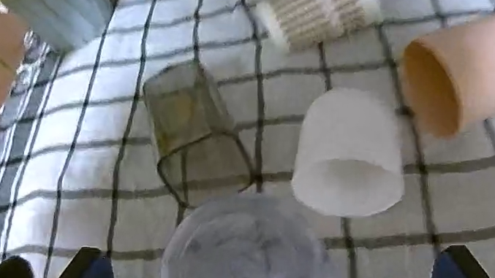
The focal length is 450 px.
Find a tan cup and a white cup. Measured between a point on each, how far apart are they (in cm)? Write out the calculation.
Tan cup: pixel (462, 74), depth ≈ 26.4 cm
White cup: pixel (348, 167), depth ≈ 25.6 cm
Offset across the image ≈ 9.4 cm
Depth offset = 26.4 - 25.6 = 0.8 cm
Distance = sqrt(offset across the image^2 + depth offset^2) = sqrt(9.4^2 + 0.8^2) = 9.4 cm
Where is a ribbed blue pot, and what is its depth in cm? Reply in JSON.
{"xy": [64, 12], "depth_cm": 45.3}
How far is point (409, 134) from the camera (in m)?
0.324
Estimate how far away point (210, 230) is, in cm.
18.1
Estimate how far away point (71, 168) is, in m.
0.383
